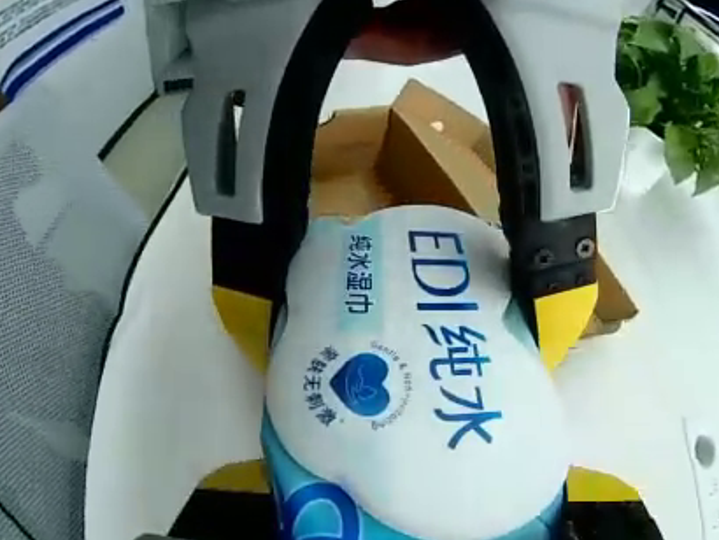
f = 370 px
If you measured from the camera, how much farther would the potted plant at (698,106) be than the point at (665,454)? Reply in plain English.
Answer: by 7.1 cm
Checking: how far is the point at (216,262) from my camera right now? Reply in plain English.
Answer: It's 10.3 cm away.
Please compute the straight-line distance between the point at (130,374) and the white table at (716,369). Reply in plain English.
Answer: Estimated: 65.4 cm.
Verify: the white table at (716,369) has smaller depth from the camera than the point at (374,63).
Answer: yep
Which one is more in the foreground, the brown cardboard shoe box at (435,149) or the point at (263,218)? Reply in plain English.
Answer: The point at (263,218), by the look of it.
